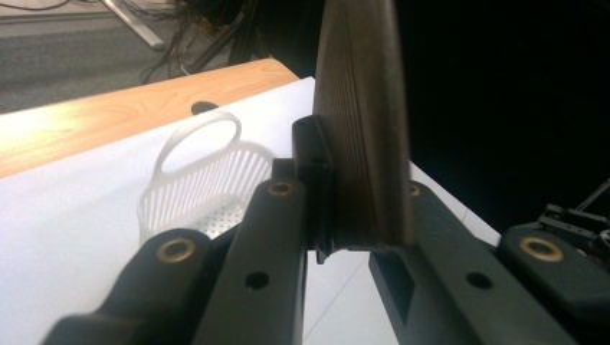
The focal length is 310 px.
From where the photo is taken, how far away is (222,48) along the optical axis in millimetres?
1538

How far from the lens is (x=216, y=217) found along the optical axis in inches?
13.49

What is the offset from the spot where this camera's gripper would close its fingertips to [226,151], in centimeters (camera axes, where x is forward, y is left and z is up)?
(18.7, 7.9, 1.5)

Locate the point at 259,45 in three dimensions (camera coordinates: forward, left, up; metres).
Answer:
(1.480, 0.216, 0.606)

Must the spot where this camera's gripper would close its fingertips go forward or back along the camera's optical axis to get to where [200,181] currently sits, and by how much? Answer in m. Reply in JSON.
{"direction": "forward", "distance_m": 0.189}

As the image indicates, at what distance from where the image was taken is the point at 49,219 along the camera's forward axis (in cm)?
27.9

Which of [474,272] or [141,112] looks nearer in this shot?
[474,272]

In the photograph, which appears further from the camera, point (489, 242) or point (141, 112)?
point (489, 242)

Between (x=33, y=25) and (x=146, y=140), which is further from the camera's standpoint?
(x=33, y=25)

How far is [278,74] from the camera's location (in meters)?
0.643

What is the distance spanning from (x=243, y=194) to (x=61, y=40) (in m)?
1.485

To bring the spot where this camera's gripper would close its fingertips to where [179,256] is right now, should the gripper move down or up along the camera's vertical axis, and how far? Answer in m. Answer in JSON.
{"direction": "down", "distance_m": 0.021}

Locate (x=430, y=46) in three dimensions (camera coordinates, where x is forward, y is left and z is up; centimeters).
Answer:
(85.6, -34.7, 34.8)

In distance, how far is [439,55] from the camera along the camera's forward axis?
85.2 cm

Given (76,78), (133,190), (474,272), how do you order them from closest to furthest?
(474,272) → (133,190) → (76,78)

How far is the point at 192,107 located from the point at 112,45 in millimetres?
1294

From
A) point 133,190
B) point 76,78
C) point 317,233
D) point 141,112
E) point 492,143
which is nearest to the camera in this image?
point 317,233

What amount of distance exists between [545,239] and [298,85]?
1.881 ft

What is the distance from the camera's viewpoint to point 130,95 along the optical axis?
0.440 m

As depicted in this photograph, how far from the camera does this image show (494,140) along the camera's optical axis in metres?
0.858

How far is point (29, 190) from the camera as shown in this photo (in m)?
0.288

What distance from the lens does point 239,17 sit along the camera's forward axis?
1.461 metres

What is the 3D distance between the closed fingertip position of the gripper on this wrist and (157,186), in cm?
18.4

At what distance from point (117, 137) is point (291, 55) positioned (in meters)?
1.146

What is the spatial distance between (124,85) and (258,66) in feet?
3.168

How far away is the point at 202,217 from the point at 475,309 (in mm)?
318

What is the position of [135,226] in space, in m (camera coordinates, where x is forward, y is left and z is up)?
(0.306, 0.167, -0.053)
